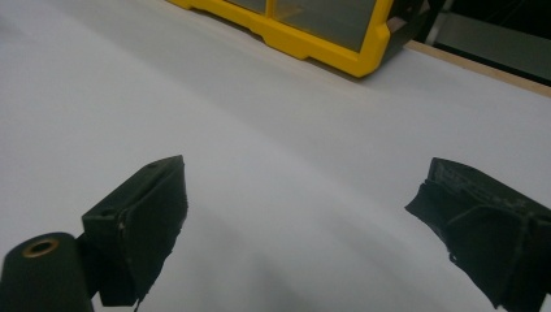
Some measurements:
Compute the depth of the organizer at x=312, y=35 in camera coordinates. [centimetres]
29.6cm

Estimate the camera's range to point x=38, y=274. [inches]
2.0in

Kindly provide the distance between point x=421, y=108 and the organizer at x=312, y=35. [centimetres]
13.2cm

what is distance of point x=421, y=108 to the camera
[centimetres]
26.3cm

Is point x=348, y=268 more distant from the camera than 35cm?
No

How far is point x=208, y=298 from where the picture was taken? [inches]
5.0in

